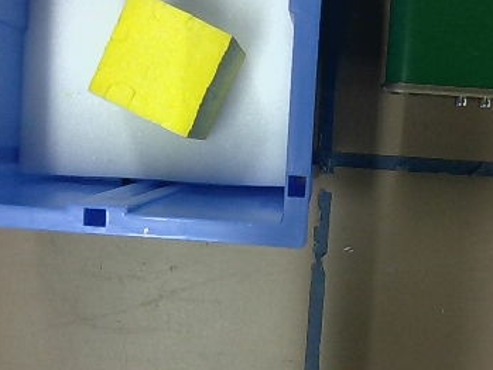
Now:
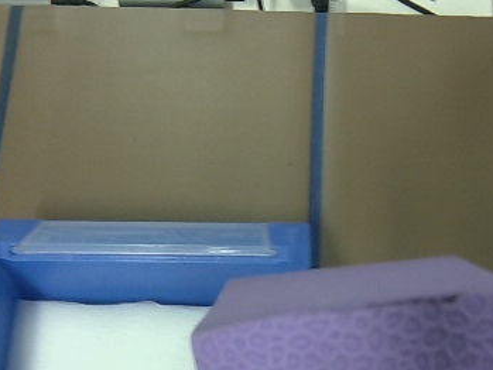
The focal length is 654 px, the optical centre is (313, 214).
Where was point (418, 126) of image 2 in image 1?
out of view
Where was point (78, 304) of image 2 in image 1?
out of view
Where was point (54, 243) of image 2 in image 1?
out of view
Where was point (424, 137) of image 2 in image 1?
out of view
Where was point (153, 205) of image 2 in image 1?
out of view
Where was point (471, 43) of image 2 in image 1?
out of view
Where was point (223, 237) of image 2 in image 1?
out of view
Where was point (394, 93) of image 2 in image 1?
out of view
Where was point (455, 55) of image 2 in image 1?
out of view
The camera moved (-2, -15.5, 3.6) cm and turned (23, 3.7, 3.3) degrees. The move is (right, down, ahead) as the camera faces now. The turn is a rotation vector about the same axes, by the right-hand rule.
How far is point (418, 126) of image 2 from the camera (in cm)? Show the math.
Match in image 1: out of view, so can't triangulate
Estimated depth ~ 49.6 cm
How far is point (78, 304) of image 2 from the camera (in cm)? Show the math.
Match in image 1: out of view, so can't triangulate
Estimated depth ~ 41.9 cm
